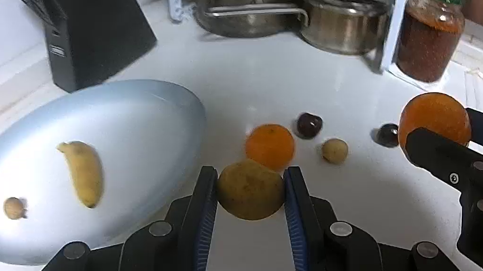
Right or left? Which way must the small banana at pixel (83, 163) be moved for it to appear horizontally centred in the photo?
Right.
If the small banana at pixel (83, 163) were picked up and set down at the small yellow round fruit at pixel (249, 190), which way would it have moved across the image: left or right?
Right.
Is the width of the small yellow round fruit at pixel (249, 190) shorter than 48 mm?
Yes.
Which way, closer to the camera or farther from it, must the small yellow round fruit at pixel (249, 190) be carried to arrive at the small banana at pixel (83, 163)?
Farther.
